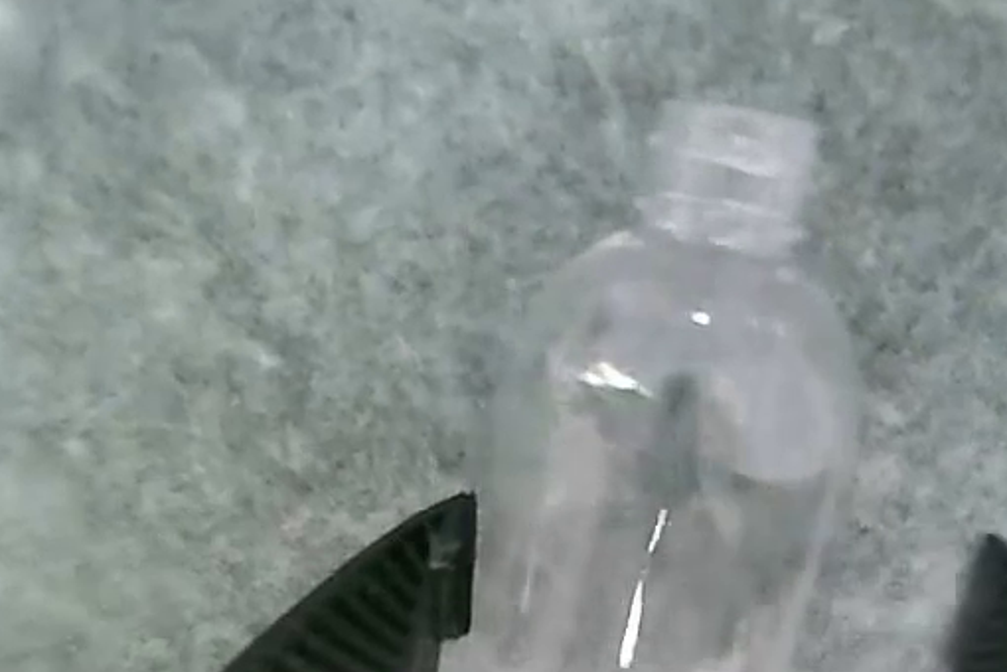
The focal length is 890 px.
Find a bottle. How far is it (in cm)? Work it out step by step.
Pixel: (668, 473)
Endpoints: (487, 467), (841, 516)
Size in pixels = sqrt((841 - 487)^2 + (516 - 467)^2) = 357 px
True size ≈ 5.5 cm
Distance = focal length * true size / size in pixels = 890 * 5.5 / 357 = 13.7 cm
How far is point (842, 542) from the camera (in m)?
0.139
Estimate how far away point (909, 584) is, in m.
0.142
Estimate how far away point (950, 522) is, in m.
0.139
